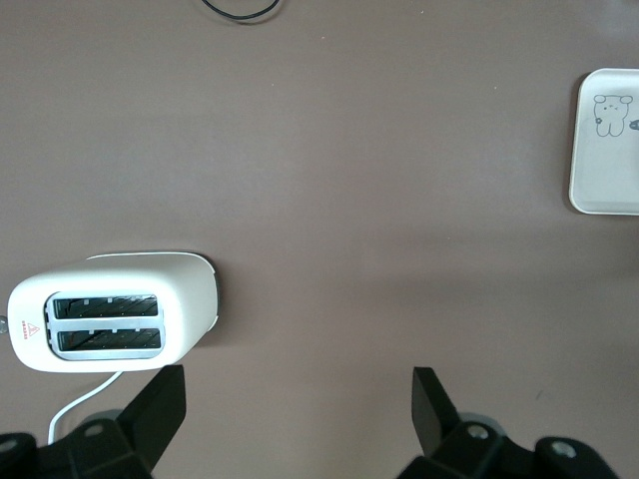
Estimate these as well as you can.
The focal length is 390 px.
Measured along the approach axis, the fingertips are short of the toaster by 33.1 cm.
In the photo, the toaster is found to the left of the gripper.
